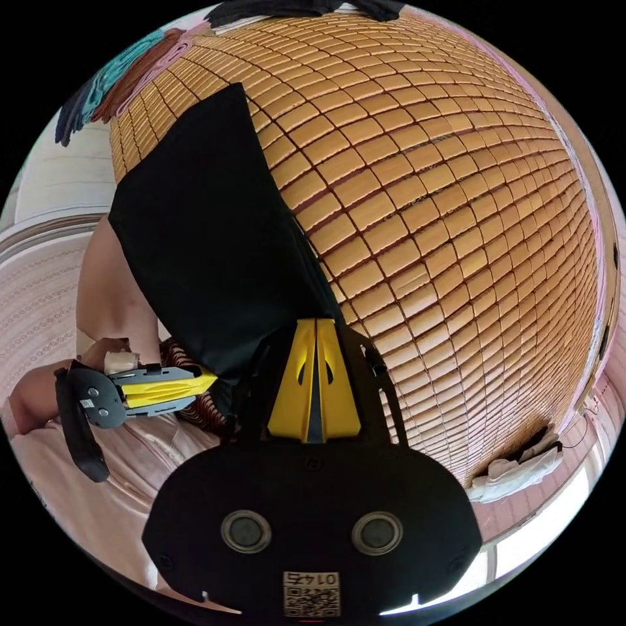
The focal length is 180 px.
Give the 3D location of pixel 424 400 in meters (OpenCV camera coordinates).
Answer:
(0.156, 0.114, 0.218)

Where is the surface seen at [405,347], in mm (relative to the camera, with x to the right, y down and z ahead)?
(104, 31, 193)

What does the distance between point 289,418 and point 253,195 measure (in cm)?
16.8

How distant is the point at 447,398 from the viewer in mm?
214

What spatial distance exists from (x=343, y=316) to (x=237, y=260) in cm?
11.8

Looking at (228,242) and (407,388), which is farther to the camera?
(407,388)

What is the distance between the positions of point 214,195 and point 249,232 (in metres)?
0.054

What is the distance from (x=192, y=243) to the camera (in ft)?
0.490

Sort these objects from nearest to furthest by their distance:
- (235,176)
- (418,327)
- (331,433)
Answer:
1. (331,433)
2. (235,176)
3. (418,327)

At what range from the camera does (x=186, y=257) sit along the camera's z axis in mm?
154

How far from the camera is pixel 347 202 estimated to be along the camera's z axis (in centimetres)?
14.8

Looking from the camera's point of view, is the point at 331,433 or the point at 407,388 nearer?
the point at 331,433

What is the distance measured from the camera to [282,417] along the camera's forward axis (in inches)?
2.48

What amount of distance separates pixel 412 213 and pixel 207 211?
0.195 metres

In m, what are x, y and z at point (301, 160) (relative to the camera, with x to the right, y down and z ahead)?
(-0.012, -0.152, 0.136)

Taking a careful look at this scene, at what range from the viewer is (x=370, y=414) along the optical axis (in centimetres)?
6.3

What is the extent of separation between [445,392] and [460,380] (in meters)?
0.028

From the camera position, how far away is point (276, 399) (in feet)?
0.226

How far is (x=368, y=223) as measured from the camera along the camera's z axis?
6.03 inches

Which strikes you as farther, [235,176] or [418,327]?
[418,327]

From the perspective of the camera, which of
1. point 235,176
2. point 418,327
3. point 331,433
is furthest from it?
point 418,327

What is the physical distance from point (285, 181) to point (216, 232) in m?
0.081

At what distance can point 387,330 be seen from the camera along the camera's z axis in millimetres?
188
